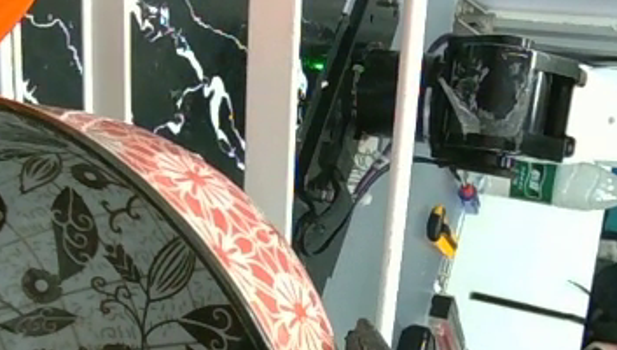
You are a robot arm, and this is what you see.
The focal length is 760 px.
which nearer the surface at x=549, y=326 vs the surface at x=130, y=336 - The surface at x=130, y=336
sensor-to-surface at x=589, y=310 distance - 247 cm
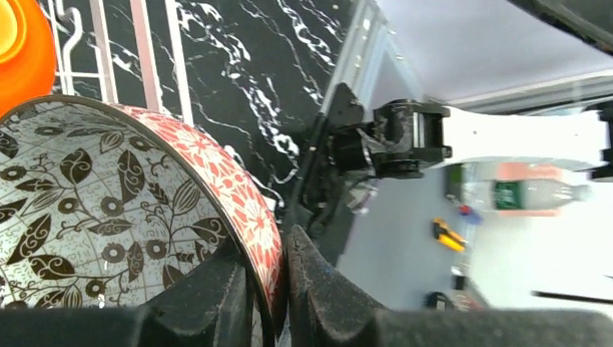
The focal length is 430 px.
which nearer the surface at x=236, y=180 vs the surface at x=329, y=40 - The surface at x=236, y=180
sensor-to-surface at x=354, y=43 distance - 67 cm
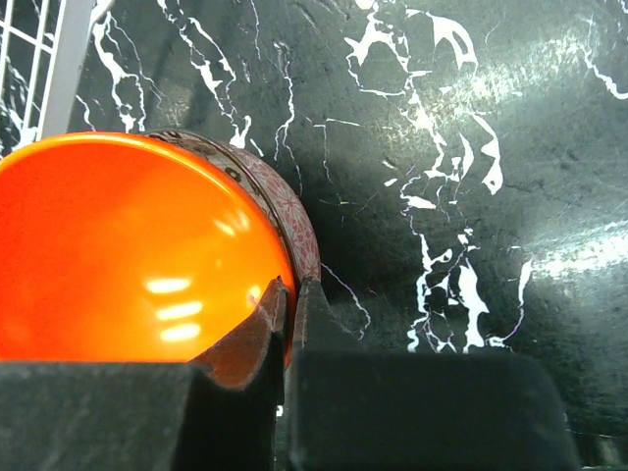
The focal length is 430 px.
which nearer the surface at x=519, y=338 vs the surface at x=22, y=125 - The surface at x=519, y=338
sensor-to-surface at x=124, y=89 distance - 26 cm
